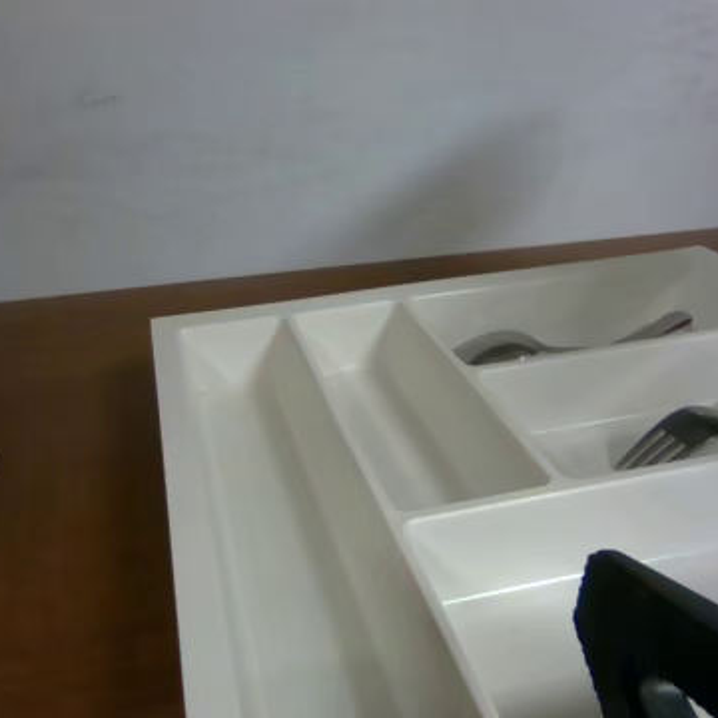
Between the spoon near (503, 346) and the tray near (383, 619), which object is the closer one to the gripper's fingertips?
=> the tray
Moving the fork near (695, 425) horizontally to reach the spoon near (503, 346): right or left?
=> left
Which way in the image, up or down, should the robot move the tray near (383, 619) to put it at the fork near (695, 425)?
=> up
